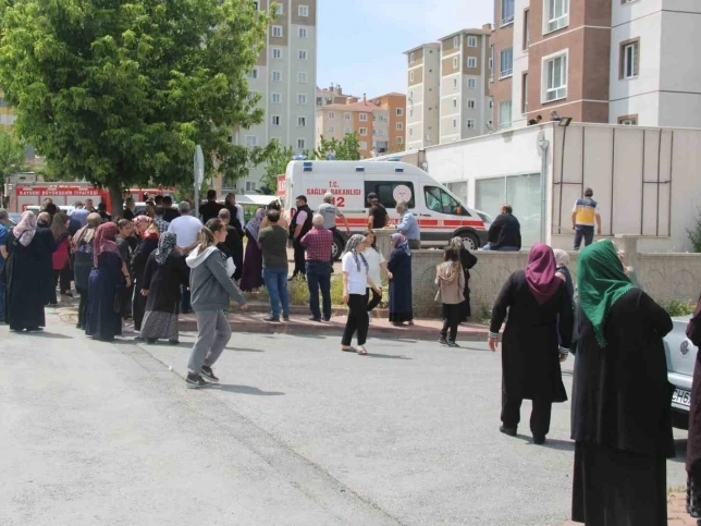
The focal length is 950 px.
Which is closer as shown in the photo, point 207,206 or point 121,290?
point 121,290

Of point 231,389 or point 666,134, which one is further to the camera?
point 666,134

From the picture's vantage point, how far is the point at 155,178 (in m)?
19.3

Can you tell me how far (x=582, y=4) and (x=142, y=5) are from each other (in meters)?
23.1

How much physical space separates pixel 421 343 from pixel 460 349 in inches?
28.1

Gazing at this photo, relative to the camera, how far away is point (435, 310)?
1795 centimetres

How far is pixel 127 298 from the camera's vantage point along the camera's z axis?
15655 mm

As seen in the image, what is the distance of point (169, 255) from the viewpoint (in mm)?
12887

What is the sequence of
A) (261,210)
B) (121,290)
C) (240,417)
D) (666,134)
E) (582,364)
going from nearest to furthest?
(582,364), (240,417), (121,290), (261,210), (666,134)

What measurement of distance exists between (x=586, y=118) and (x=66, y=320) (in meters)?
26.1

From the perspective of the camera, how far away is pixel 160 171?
18.8 metres

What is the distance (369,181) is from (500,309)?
17081 mm

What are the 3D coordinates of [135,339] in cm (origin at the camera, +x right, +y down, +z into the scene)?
(-316, 112, 1393)

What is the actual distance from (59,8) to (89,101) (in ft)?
6.05

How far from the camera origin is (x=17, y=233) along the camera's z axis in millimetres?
14071

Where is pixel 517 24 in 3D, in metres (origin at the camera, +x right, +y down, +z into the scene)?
(7.65, -10.91, 43.44)

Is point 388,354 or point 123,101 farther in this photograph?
point 123,101

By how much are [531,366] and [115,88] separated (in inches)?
464

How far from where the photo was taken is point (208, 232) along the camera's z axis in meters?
10.6

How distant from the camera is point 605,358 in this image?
543 cm

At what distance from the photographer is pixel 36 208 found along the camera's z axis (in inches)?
1413

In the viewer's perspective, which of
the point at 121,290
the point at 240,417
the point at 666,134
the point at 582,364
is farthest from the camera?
the point at 666,134

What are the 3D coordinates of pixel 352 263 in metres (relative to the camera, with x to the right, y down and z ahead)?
(0.02, 0.00, 13.30)
